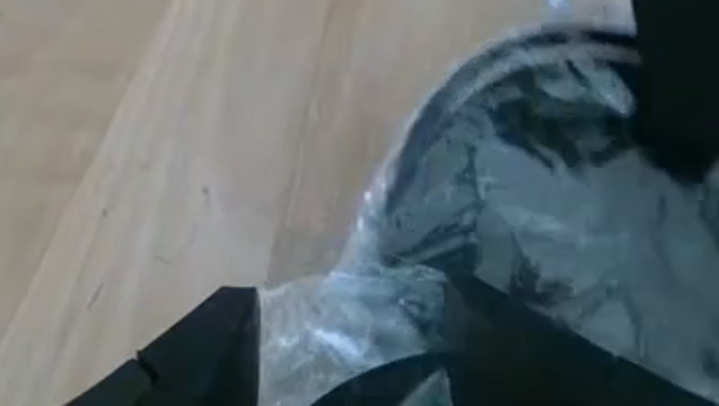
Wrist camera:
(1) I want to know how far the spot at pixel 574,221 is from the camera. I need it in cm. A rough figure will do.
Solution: Approximately 13 centimetres
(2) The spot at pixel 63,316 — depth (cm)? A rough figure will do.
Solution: Approximately 12 centimetres
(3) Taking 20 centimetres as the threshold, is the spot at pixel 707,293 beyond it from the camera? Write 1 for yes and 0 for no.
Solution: 0
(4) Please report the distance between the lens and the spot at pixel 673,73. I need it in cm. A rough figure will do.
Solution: Approximately 11 centimetres
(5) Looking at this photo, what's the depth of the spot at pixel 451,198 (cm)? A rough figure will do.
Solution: Approximately 13 centimetres
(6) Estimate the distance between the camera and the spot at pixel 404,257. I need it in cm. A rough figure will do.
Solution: Approximately 12 centimetres
